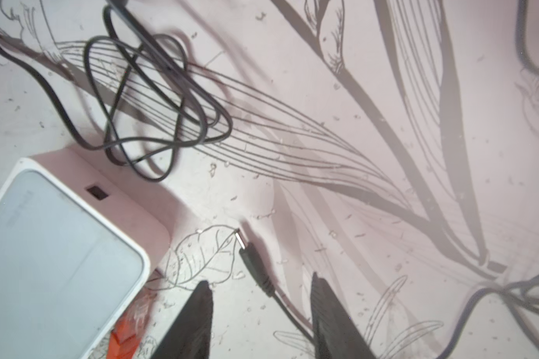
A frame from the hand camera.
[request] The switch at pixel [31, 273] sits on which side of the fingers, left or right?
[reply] left
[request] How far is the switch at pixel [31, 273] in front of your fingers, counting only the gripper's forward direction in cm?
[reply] 1.7
